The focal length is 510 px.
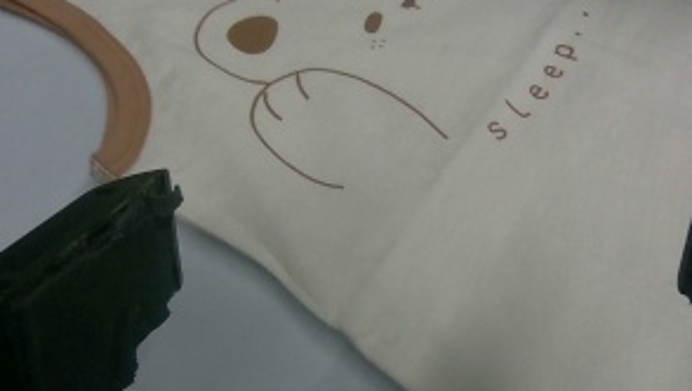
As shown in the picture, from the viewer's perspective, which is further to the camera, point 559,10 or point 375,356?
point 559,10

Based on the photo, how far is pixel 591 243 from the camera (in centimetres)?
16.1

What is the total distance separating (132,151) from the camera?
18.1 cm

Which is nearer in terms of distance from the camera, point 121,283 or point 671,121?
point 121,283

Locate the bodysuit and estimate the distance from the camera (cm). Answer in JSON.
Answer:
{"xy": [542, 158], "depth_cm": 17.9}

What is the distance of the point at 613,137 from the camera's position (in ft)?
0.602

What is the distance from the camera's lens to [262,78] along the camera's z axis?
0.661 feet

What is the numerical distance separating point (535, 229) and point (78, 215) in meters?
0.134

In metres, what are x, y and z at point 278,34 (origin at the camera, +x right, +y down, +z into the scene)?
(-0.028, -0.068, 0.215)

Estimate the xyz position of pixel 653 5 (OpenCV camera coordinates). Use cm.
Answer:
(14.3, -8.8, 22.4)

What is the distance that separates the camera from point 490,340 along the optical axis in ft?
0.477

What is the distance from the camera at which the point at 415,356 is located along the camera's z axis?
14.4 centimetres

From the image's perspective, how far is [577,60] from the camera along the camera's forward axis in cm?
20.5

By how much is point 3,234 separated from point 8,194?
1.5 centimetres

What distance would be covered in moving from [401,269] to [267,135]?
0.070 metres

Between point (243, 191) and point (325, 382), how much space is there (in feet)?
0.221

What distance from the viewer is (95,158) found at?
0.179m

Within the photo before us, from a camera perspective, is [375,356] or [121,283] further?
[375,356]
